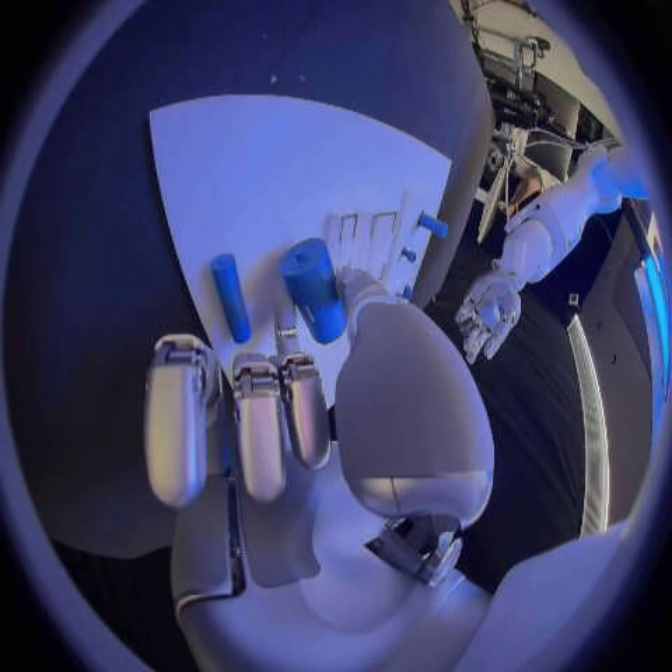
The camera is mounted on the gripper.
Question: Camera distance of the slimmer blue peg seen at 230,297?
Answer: It's 96 millimeters away.

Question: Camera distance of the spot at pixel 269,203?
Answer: It's 101 millimeters away.

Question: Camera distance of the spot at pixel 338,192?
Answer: It's 131 millimeters away.

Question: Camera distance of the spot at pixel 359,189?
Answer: It's 143 millimeters away.

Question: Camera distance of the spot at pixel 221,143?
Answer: It's 66 millimeters away.

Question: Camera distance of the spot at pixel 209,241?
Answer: It's 87 millimeters away.

